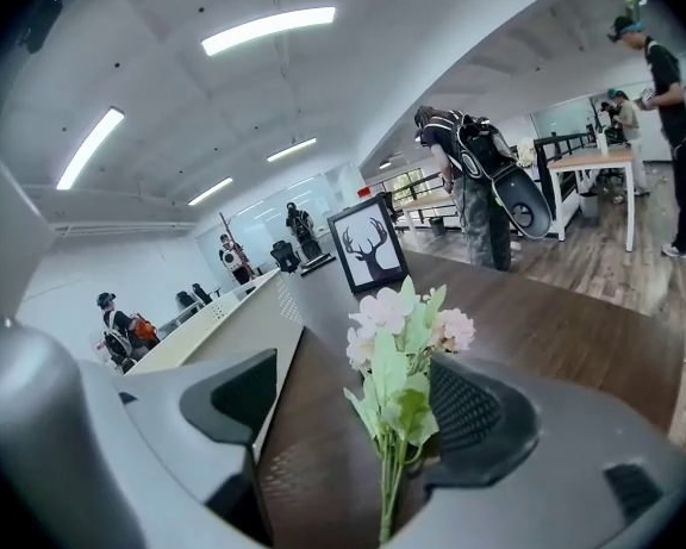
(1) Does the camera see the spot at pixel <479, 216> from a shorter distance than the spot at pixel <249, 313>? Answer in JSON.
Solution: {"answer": false}
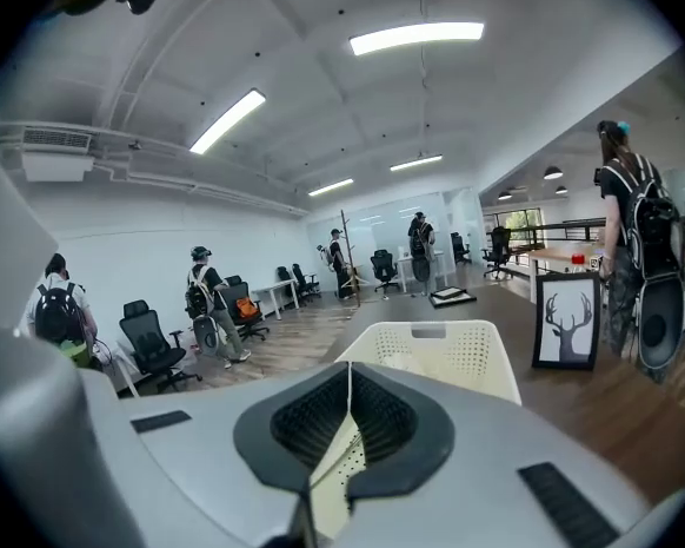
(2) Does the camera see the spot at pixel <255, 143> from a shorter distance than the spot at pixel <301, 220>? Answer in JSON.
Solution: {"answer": true}
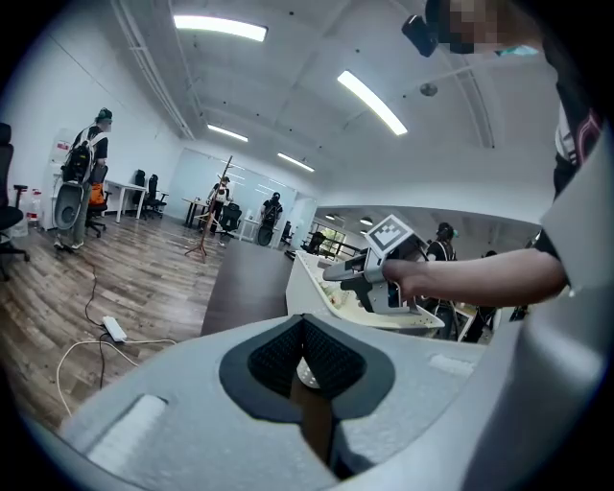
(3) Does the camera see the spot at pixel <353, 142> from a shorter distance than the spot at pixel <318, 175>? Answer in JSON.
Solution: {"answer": true}
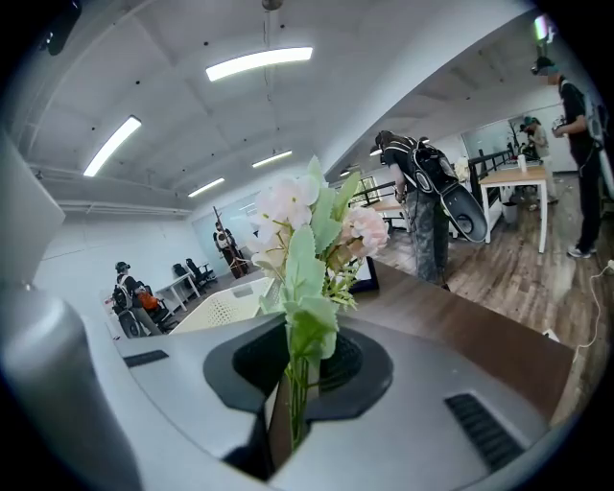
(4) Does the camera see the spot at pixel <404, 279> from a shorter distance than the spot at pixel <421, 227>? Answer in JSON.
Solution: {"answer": true}
